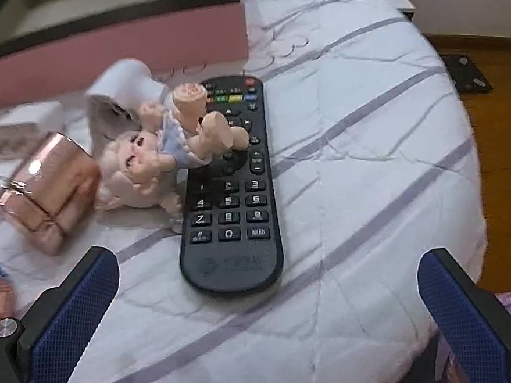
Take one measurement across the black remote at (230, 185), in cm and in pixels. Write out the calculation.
Actual span ≈ 4.2 cm
Endpoints: (186, 191), (271, 180)
Span in pixels = √((271 - 186)² + (191 - 180)²) = 86 px
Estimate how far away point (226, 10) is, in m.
0.238
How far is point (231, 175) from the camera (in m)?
0.179
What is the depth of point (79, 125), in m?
0.232
